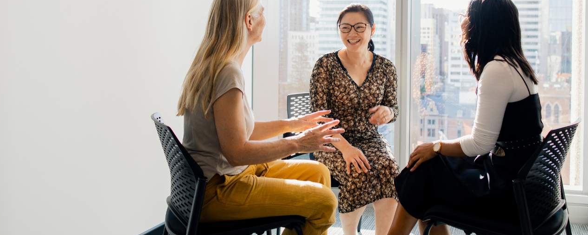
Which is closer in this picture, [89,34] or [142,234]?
[89,34]

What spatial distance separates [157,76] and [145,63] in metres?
0.14

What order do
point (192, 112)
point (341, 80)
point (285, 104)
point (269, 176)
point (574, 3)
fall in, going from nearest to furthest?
point (192, 112), point (269, 176), point (341, 80), point (574, 3), point (285, 104)

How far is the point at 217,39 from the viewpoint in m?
1.77

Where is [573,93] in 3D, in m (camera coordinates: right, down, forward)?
(1.90, -0.16, 3.36)

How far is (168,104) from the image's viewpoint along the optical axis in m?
2.94

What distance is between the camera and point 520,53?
5.96 feet

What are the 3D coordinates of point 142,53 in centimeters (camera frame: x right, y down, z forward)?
(-80, -34, 265)

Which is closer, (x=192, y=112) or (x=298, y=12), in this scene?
(x=192, y=112)

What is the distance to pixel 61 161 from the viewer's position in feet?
6.98

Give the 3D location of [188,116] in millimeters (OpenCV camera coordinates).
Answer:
(-364, -5, 1739)

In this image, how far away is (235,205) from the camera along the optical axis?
1.68m

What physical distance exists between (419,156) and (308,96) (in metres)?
1.35

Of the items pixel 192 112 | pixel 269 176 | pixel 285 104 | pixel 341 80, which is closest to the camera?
pixel 192 112

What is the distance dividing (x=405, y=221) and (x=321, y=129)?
479 millimetres

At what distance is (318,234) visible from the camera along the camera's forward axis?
179cm

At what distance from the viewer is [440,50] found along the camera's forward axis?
3602mm

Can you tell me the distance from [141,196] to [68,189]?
1.91ft

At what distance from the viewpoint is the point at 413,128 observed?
3697 mm

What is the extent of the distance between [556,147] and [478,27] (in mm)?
528

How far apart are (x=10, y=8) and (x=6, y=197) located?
705 mm

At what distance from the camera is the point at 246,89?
3.86 m

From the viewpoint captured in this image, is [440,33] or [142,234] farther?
[440,33]
